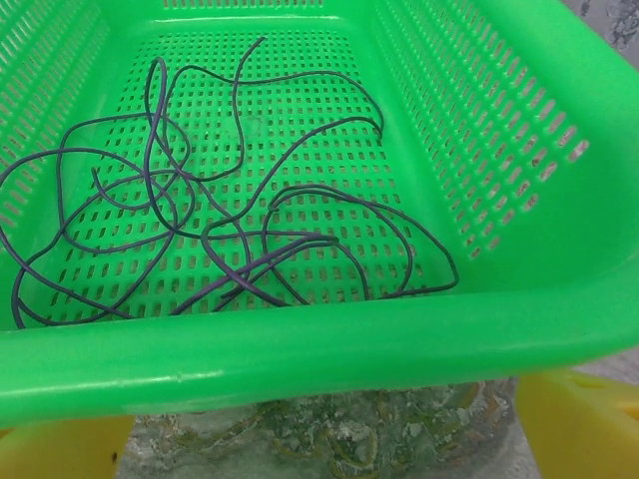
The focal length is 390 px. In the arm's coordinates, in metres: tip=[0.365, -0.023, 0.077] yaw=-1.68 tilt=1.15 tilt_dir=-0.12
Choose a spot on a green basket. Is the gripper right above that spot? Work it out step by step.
Green basket: at (509, 149)
Where the gripper would land: (325, 387)
Offset right in the picture ≈ 0.073 m
Offset up in the picture ≈ 0.088 m
Picture right, in the arm's axes = (cos(yaw), sin(yaw)) = (cos(-1.68), sin(-1.68)) = (-0.109, -0.994)
Picture up, in the arm's axes = (-sin(yaw), cos(yaw)) = (0.994, -0.109)
Move = offset right * picture right + offset up * picture up = 0.073 * (-0.109, -0.994) + 0.088 * (0.994, -0.109) = (0.080, -0.082) m
Goal = tip + move = (0.365, -0.023) + (0.080, -0.082) = (0.445, -0.105) m
Length of the move = sqrt(0.080^2 + (-0.082)^2) = 0.115 m
Lined up (within 0.02 m)? 0.115 >= 0.02, so no
